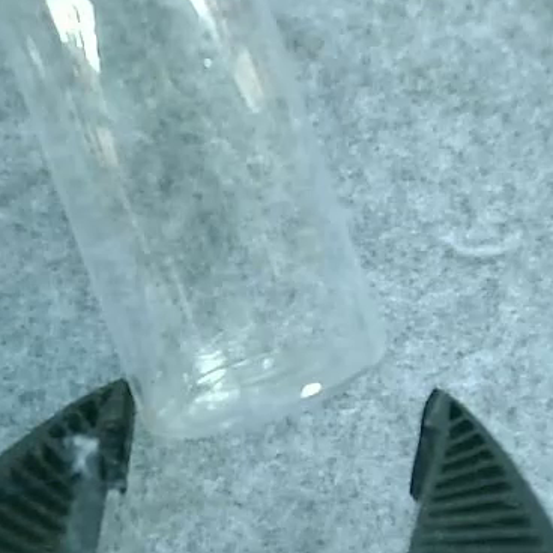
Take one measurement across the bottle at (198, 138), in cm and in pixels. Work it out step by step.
Physical size ≈ 5.1 cm
Opposite edges: (57, 188), (300, 103)
Size in the image = √((300 − 57)² + (188 − 103)²) = 257 px
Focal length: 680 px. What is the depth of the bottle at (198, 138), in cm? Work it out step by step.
Depth = focal length × physical size ÷ size in the image = 680 × 5.1 ÷ 257 = 13.5 cm
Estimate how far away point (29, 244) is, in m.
0.124
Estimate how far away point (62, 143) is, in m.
0.125
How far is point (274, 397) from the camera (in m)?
0.134
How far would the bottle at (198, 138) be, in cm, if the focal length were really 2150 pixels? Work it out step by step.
Depth = focal length × physical size ÷ size in the image = 2150 × 5.1 ÷ 257 = 42.7 cm
